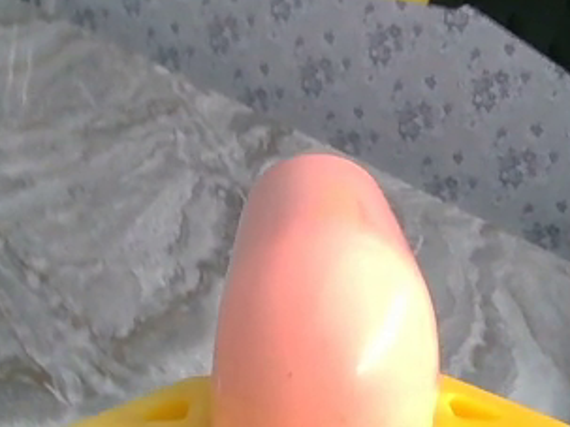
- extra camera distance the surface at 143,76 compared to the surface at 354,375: 68.8 centimetres
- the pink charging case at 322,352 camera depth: 6.3 centimetres
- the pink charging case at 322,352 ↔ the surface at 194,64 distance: 81.1 centimetres
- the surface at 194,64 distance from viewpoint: 84.5 centimetres
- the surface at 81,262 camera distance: 52.5 centimetres
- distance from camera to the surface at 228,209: 61.8 centimetres
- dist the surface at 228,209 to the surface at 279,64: 24.8 centimetres
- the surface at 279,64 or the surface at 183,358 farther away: the surface at 279,64
